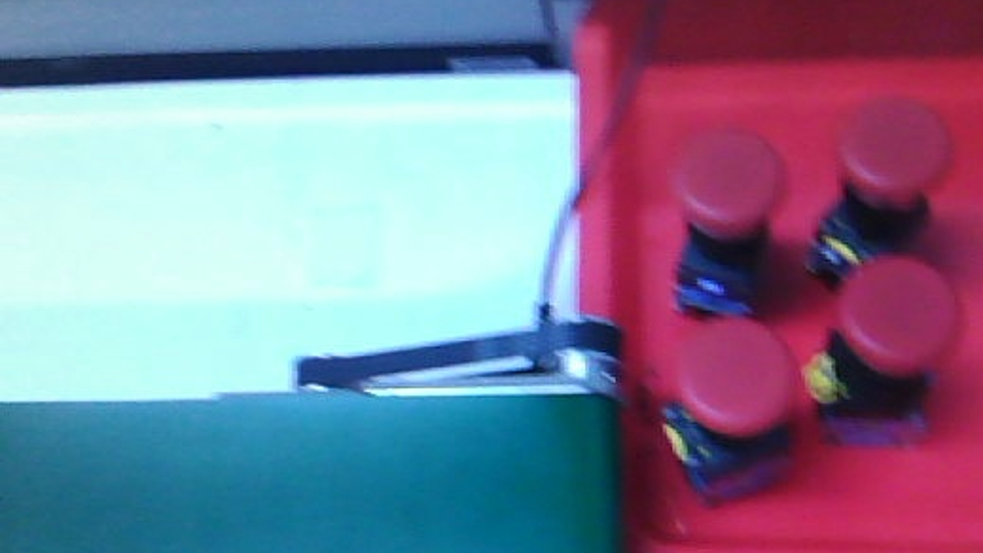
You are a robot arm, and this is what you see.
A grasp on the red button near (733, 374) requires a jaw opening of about 3.6 cm.
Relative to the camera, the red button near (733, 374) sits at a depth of 28.2 cm.
